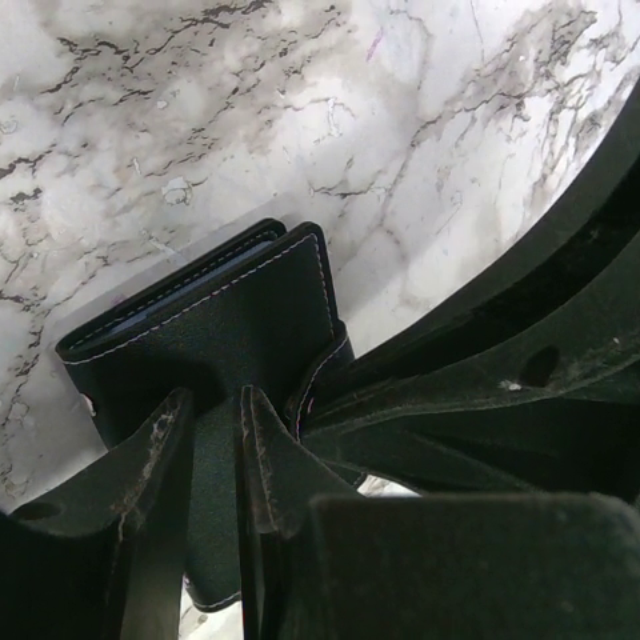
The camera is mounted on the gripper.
Input: I want to know how far the card holder located at [234, 326] is from the camera.
Output: Roughly 0.154 m
Input: How far to the left or right of where the gripper is pointing is the card holder located at [234, 326]?
Output: Right: 0.004 m
